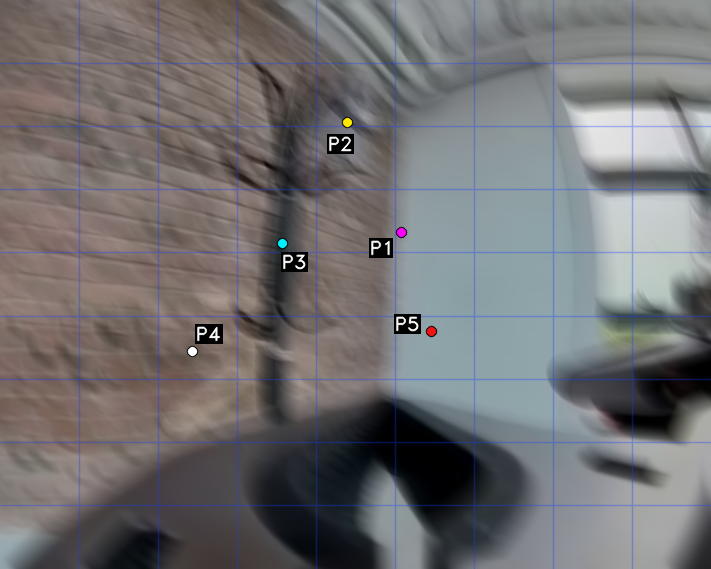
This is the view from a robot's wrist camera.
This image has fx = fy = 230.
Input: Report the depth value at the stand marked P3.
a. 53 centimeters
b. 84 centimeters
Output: a.
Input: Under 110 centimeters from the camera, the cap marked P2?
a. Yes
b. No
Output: a.
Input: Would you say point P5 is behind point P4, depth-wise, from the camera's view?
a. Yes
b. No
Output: a.
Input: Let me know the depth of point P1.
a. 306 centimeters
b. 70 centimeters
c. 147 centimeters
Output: c.
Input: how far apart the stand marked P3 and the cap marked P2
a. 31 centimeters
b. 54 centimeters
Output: a.
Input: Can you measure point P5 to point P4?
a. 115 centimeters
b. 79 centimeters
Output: a.
